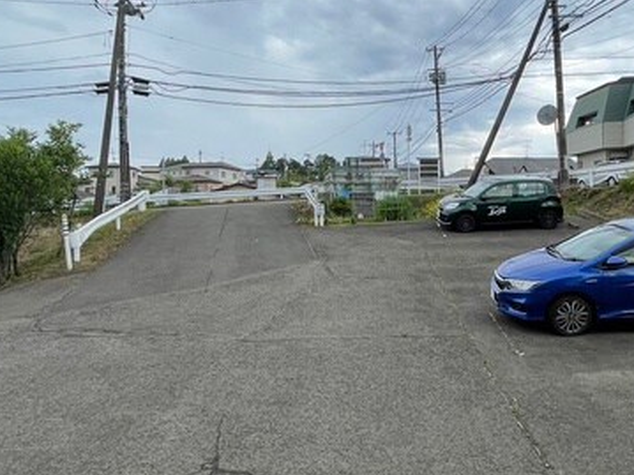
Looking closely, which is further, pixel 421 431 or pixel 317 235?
pixel 317 235

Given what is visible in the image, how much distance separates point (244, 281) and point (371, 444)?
7361 mm

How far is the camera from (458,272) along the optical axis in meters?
11.5

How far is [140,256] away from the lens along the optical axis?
49.7 feet

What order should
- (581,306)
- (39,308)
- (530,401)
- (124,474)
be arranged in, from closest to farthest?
1. (124,474)
2. (530,401)
3. (581,306)
4. (39,308)

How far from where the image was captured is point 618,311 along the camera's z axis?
7.20 meters

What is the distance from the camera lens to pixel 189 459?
4486 millimetres

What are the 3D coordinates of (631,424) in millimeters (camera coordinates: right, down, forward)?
(2625, 1559, 4742)

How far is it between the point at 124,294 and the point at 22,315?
172 cm

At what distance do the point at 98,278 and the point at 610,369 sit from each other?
10.6 m

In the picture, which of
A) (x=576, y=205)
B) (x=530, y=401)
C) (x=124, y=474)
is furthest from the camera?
(x=576, y=205)

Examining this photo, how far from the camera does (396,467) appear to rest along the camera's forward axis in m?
4.21

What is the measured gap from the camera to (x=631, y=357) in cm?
638

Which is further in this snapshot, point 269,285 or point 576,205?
point 576,205

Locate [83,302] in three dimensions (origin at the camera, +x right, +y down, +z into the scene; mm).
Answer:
(-4083, 1149, 10905)

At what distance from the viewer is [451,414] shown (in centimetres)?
509

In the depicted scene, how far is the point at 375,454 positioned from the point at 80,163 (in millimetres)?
14538

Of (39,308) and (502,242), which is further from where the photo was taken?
(502,242)

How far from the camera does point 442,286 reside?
1035cm

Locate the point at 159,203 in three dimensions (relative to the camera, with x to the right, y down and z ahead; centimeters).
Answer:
(-726, -160, 2839)

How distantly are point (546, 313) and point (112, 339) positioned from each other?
224 inches

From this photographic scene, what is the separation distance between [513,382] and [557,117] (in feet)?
65.9

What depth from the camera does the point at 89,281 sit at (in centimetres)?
1291
